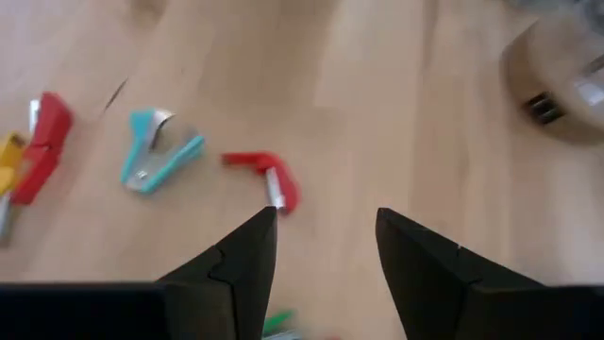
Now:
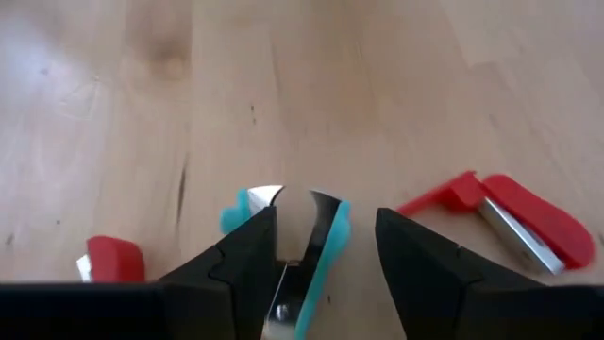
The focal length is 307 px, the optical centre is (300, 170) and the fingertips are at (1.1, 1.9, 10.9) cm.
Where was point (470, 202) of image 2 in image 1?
[264, 166]
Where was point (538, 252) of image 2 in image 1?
[278, 198]
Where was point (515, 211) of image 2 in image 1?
[279, 177]
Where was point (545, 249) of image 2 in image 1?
[280, 198]
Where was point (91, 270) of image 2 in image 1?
[38, 111]
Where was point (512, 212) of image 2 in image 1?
[280, 178]
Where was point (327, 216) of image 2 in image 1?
[187, 138]
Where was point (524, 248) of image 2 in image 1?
[274, 196]
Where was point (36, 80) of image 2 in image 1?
out of view
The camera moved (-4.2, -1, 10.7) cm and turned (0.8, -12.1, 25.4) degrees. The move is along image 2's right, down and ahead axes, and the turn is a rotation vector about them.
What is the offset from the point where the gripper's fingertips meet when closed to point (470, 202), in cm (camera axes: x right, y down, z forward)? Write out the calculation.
In image 1: (264, 166)
Lens distortion: small
Without the rotation = (264, 166) rotated by (-0.8, 12.1, -25.4) degrees = (330, 172)
Disparity in x = 330 - 470 = -140 px
Pixels from centre = 330 - 300 = 30 px
Depth = (focal length * move right - pixels from centre * move ahead) / disparity = (307 * (-4.2) - 30 * 10.7) / (-140) = (-1289.4 - 321) / (-140) = -1610.4 / (-140) = 11.5 cm
Right of the camera = (x - centre x) * depth / focal length = (470 - 300) * 11.5 / 307 = 6.4 cm
Down from the camera = (y - centre y) * depth / focal length = (202 - 170) * 11.5 / 307 = 1.2 cm
Offset = (right, down, depth) - fingertips = (6.4, 1.2, 11.5) - (1.1, 1.9, 10.9) = (5.3, -0.7, 0.6) cm
Between the fingers? no
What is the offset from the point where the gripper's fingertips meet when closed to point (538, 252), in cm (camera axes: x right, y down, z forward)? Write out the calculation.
In image 1: (278, 198)
Lens distortion: small
Without the rotation = (278, 198) rotated by (-0.8, 12.1, -25.4) degrees = (356, 195)
Disparity in x = 356 - 538 = -182 px
Pixels from centre = 356 - 300 = 56 px
Depth = (focal length * move right - pixels from centre * move ahead) / disparity = (307 * (-4.2) - 56 * 10.7) / (-182) = (-1289.4 - 599.2) / (-182) = -1888.6 / (-182) = 10.4 cm
Right of the camera = (x - centre x) * depth / focal length = (538 - 300) * 10.4 / 307 = 8.1 cm
Down from the camera = (y - centre y) * depth / focal length = (252 - 170) * 10.4 / 307 = 2.8 cm
Offset = (right, down, depth) - fingertips = (8.1, 2.8, 10.4) - (1.1, 1.9, 10.9) = (7.0, 0.9, -0.5) cm
Between the fingers? no
